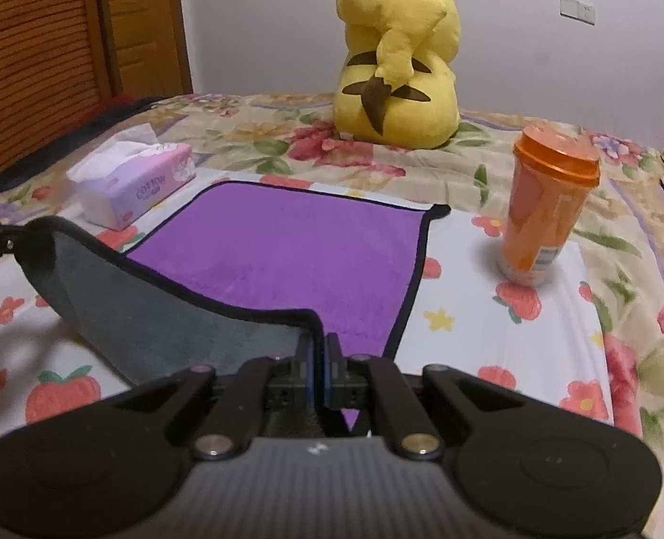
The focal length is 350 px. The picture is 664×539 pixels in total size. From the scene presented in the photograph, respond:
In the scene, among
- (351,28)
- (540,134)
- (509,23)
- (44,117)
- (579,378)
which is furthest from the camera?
(509,23)

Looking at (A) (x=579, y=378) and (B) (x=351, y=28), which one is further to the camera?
(B) (x=351, y=28)

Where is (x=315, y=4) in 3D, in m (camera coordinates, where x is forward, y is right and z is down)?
(1.277, -0.063, -1.213)

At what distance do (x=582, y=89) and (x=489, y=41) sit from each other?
1.551 feet

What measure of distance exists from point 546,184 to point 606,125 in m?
1.533

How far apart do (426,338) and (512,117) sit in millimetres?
721

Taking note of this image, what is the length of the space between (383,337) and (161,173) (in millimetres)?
353

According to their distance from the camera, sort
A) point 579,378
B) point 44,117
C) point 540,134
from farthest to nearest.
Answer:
point 44,117
point 540,134
point 579,378

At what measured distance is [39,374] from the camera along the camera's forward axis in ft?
0.693

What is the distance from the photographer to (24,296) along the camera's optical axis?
0.280m

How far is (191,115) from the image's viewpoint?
2.540 feet

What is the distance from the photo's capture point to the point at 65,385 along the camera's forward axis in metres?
0.210

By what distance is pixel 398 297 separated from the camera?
28.5 cm

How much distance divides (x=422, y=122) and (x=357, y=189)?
0.649ft

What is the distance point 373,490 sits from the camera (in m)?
0.046

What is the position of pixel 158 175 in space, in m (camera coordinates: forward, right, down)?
(0.409, -0.226, -0.122)

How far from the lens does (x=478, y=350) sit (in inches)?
9.67

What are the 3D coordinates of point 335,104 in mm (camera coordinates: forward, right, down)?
(597, 9, -303)

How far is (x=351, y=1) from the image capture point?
1.489 feet

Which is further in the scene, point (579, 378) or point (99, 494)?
point (579, 378)

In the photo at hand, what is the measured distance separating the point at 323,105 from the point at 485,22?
3.147ft

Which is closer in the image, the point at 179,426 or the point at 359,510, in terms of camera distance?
the point at 359,510

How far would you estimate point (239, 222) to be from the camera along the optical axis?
1.236ft
